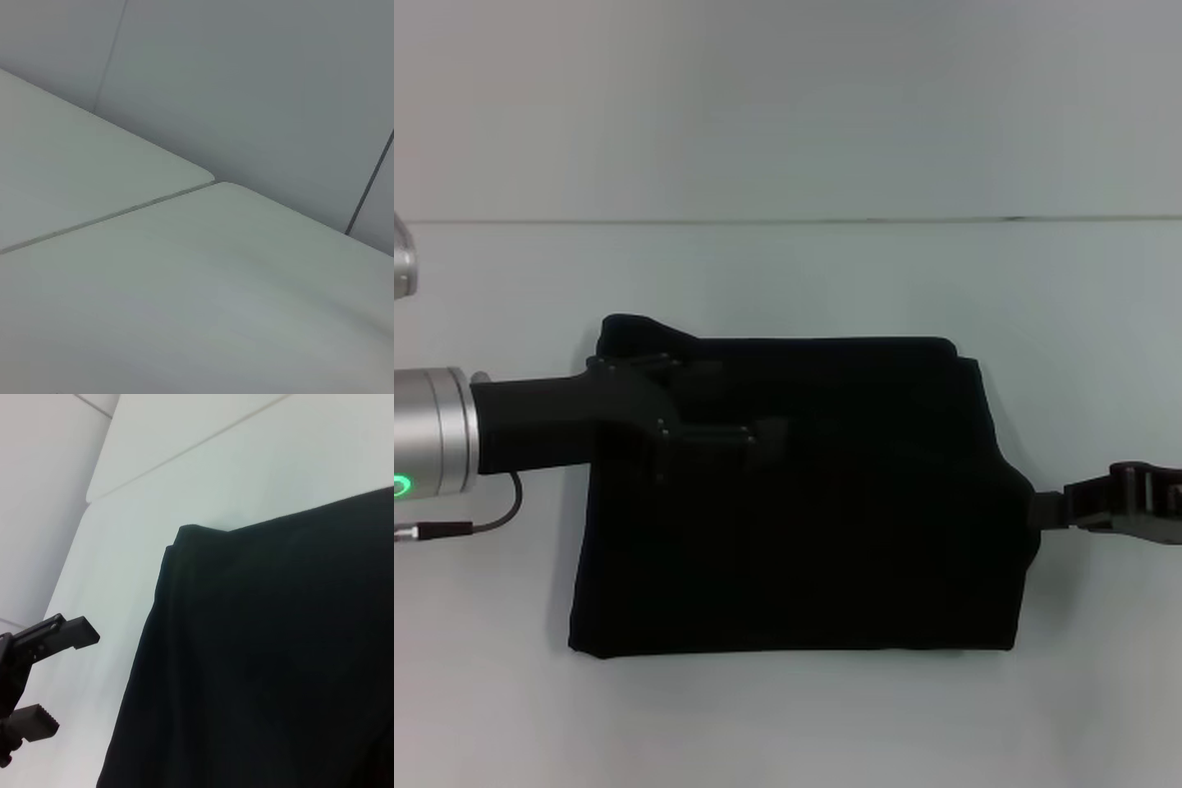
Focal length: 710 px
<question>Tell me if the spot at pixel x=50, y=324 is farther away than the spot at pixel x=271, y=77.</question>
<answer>No.</answer>
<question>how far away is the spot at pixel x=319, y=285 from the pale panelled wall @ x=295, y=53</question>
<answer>30.6 centimeters.</answer>
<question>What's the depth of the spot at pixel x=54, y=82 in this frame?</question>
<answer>97.9 centimeters.</answer>
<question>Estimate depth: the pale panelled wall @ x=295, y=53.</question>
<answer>85.2 centimeters.</answer>
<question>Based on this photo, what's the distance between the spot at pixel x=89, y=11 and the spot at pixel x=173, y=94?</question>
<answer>16.1 centimeters.</answer>
